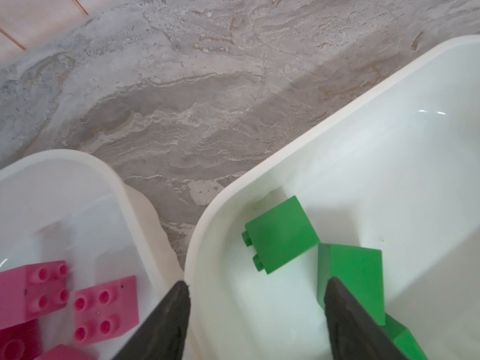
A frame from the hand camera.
1. What is the full left/right, up/down, forward/back move of the jaws toward the pink brick at (105,305)?
[A] right: 96mm, up: 56mm and forward: 33mm [B] left: 96mm, up: 56mm and forward: 33mm [C] right: 96mm, down: 56mm and forward: 33mm [D] left: 96mm, down: 56mm and forward: 33mm
D
2. Which of the white container at (444,174) and the long dark green lego at (280,234) is closer to the fingertips?
[A] the long dark green lego [B] the white container
A
